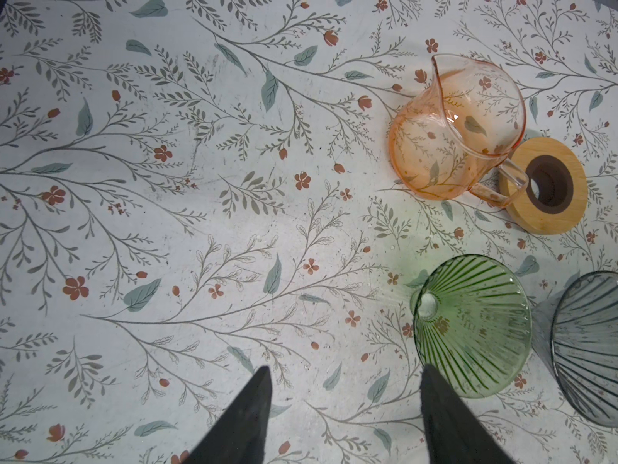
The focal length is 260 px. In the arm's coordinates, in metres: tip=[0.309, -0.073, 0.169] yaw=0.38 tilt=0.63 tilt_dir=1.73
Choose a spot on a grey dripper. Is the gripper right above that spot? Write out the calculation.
Grey dripper: at (608, 353)
Spot straight below the gripper: (315, 315)
Gap right in the image ≈ 0.260 m
Gap up in the image ≈ -0.029 m
Image right, in the arm's axes = (cos(yaw), sin(yaw)) = (cos(0.38), sin(0.38)) = (0.929, 0.371)
Image up, in the arm's axes = (-sin(yaw), cos(yaw)) = (-0.371, 0.929)
Move = gap right × image right + gap up × image up = 0.260 × (0.929, 0.371) + (-0.029) × (-0.371, 0.929) = (0.252, 0.070) m
Goal = tip + move = (0.309, -0.073) + (0.252, 0.070) = (0.561, -0.003) m
Length of the move = √(0.252² + 0.070²) = 0.262 m
Lined up (within 0.02 m)? 0.262 ≥ 0.02, so no
